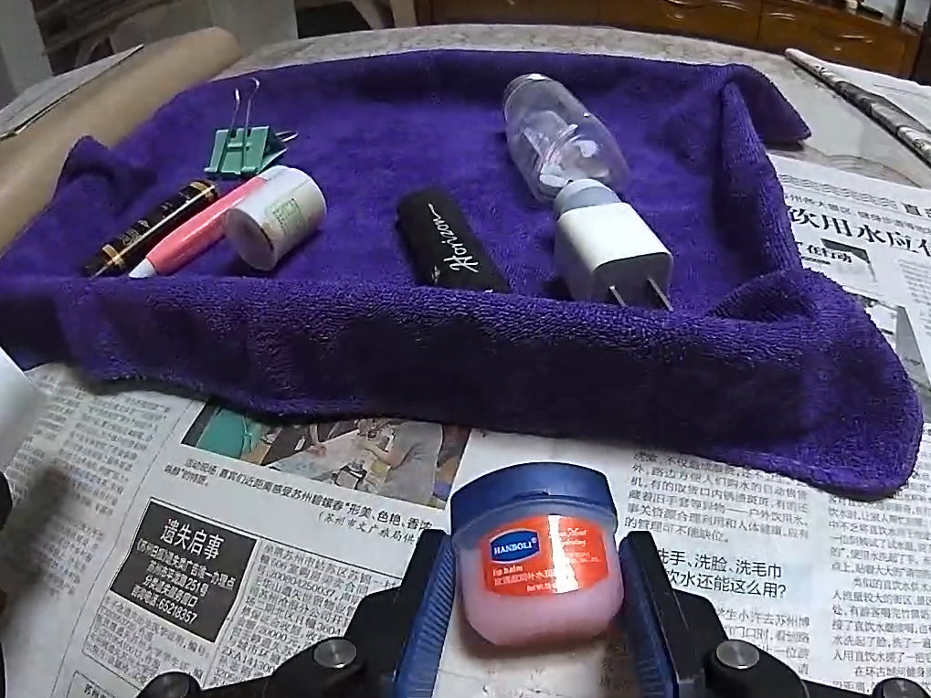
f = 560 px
the squat lip balm jar located at (533,531) physical width	3.3 centimeters
nearer item, the squat lip balm jar located at (533,531) vs the white charger plug located at (608,254)	the squat lip balm jar
depth of the purple towel located at (766,370)	12.5 centimeters
